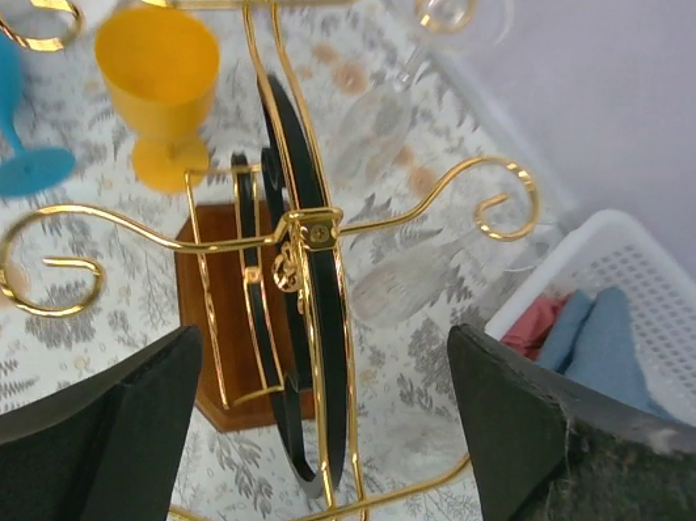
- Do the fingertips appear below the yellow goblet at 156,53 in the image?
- yes
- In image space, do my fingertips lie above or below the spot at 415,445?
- above
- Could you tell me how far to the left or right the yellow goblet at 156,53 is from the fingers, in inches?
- left: 5.0 in
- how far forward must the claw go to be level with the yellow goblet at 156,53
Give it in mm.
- 284 mm
